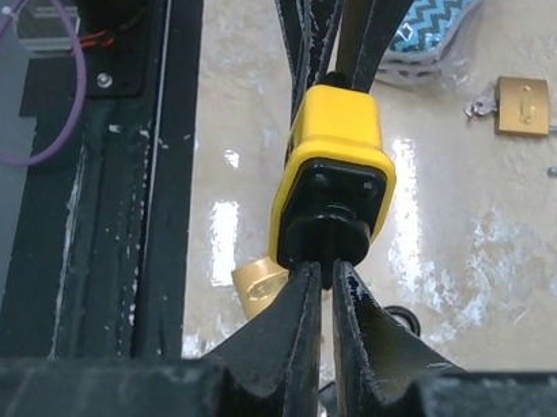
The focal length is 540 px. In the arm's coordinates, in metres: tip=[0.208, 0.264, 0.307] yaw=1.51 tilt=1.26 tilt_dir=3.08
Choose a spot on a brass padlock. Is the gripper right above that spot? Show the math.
Brass padlock: at (520, 97)
Going straight down, the gripper lands at: (333, 369)
Offset right in the image ≈ 0.174 m
Offset up in the image ≈ 0.237 m
Image right, in the arm's axes = (cos(yaw), sin(yaw)) = (cos(1.51), sin(1.51)) = (0.061, 0.998)
Image up, in the arm's axes = (-sin(yaw), cos(yaw)) = (-0.998, 0.061)
Move = offset right · image right + offset up · image up = 0.174 · (0.061, 0.998) + 0.237 · (-0.998, 0.061) = (-0.226, 0.188) m
Goal = tip + move = (0.208, 0.264) + (-0.226, 0.188) = (-0.018, 0.452) m
Distance to move = √((-0.226)² + 0.188²) = 0.294 m
Lined up (within 0.02 m)? 0.294 ≥ 0.02, so no
